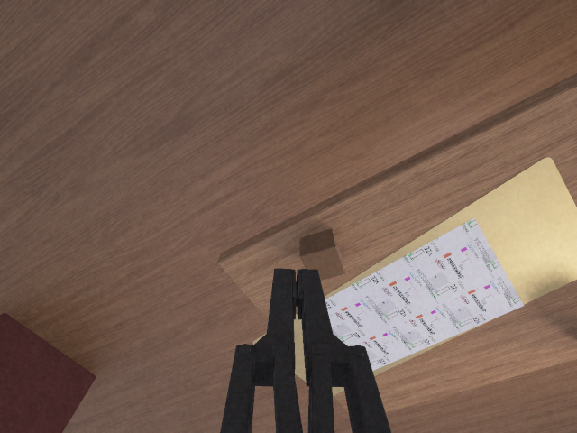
Q1. Depth reading at the spot at (233, 237) in centimeters?
A1. 115.7 centimetres

Q2. How far is the block seen at (322, 254) from me, looking through this camera in centimeters?
A2. 39.1 centimetres

Q3. If you measured straight from the block seen at (322, 254) to the spot at (44, 132) with a ruler, what would you get in centimeters?
A3. 108.0 centimetres

Q4. Which of the spot at (195, 201) and the spot at (399, 47) is at the greater distance from the camera?
A4. The spot at (195, 201)

Q5. Is the spot at (52, 251) more remote from the camera than the spot at (44, 132)?
A5. Yes

Q6. Say the depth of the spot at (447, 207). (Unit: centimeters)
A6. 40.5 centimetres

Q7. Tell me the distance from the viewpoint to the spot at (159, 118). (Unit: centimeters)
A7. 94.4 centimetres

Q8. Can you measure the spot at (233, 237) to the spot at (447, 207) in centimeters?
A8. 87.3 centimetres

